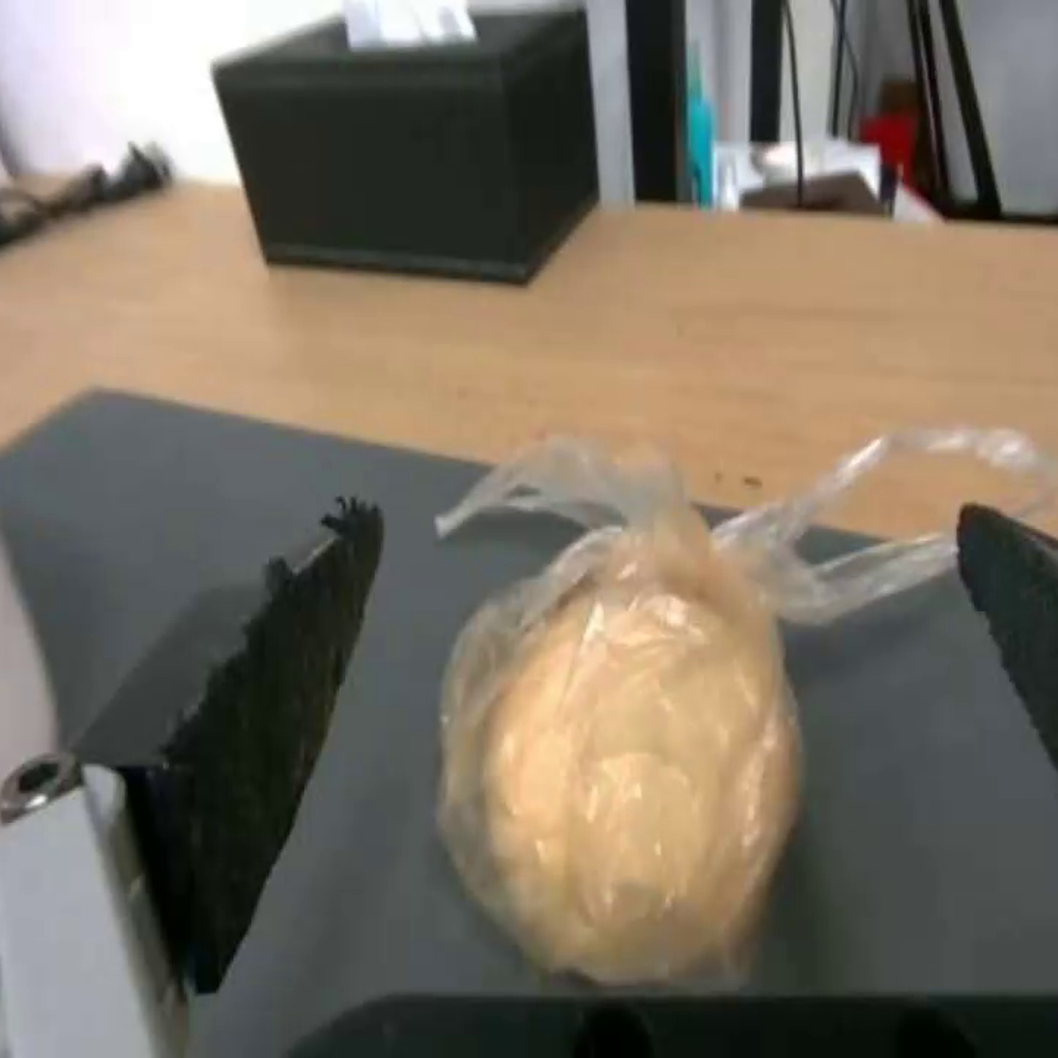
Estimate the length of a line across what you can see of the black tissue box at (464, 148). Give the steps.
Actual size ≈ 22.4 cm
Endpoints: (237, 159), (594, 142)
Size in the image = √((594 − 237)² + (159 − 142)²) = 357 px
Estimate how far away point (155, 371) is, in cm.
39.0
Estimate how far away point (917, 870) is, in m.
0.166
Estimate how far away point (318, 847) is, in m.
0.188
